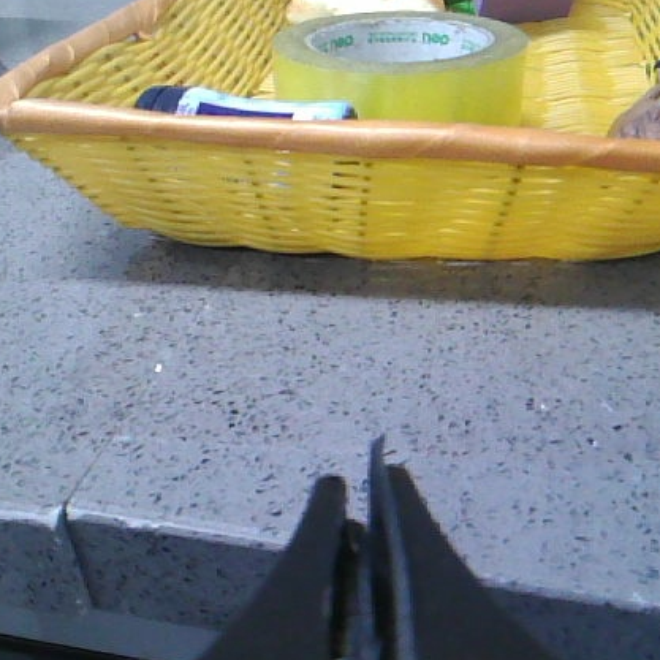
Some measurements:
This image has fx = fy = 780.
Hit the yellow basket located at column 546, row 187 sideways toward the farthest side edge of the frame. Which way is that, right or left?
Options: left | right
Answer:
left
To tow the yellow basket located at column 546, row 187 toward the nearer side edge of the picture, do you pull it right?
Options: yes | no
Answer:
yes
